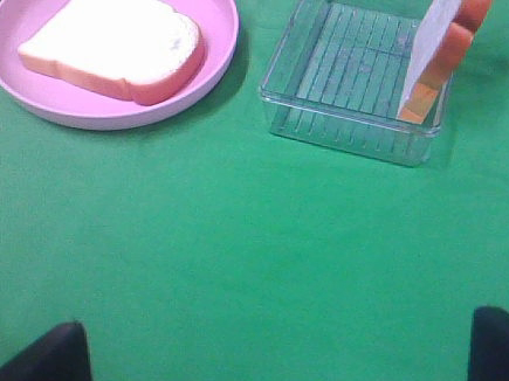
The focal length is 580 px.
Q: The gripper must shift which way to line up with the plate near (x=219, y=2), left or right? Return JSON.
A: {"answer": "left"}
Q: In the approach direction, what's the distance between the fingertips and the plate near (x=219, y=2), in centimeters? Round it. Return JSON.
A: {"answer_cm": 43}
